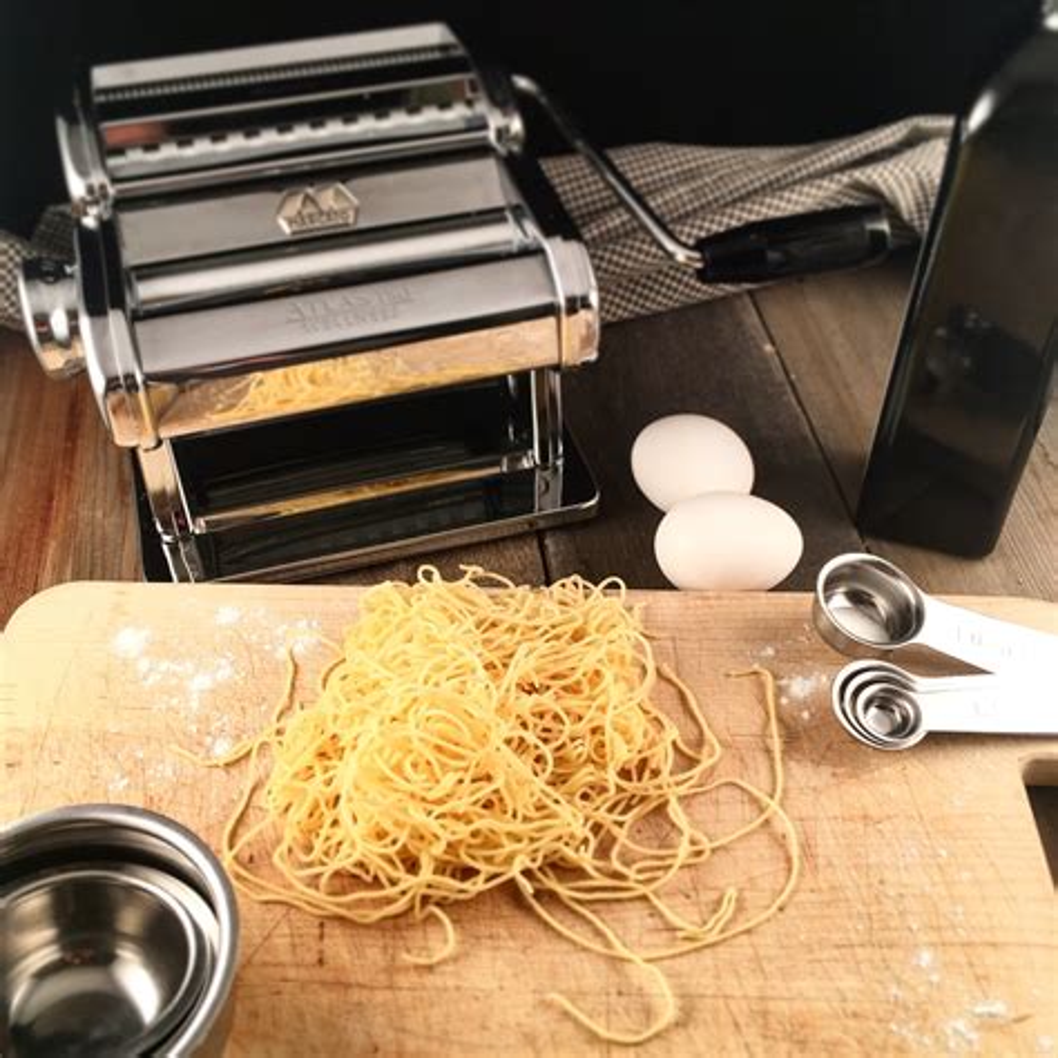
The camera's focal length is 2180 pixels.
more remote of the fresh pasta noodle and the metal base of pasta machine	The metal base of pasta machine.
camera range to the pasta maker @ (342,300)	0.818 m.
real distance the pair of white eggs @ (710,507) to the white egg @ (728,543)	0.018 m.
